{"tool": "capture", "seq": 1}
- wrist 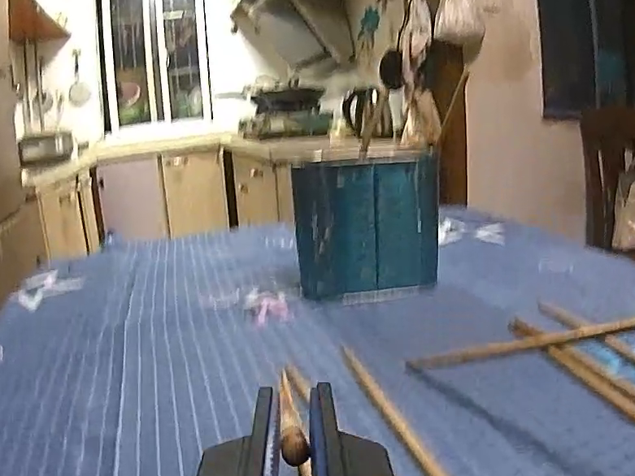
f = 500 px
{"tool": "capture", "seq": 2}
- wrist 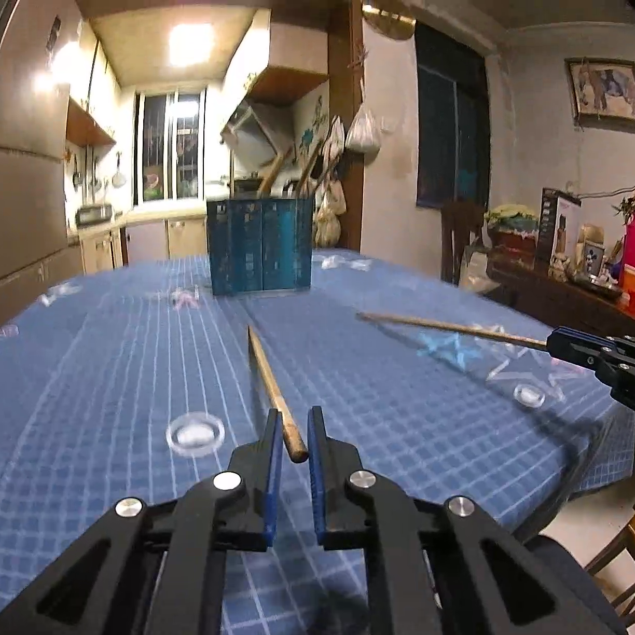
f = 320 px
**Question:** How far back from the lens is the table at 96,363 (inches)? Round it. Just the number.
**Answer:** 10

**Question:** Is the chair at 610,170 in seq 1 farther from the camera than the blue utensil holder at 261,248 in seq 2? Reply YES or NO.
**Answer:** YES

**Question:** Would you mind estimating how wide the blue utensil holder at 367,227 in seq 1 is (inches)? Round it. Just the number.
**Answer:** 6

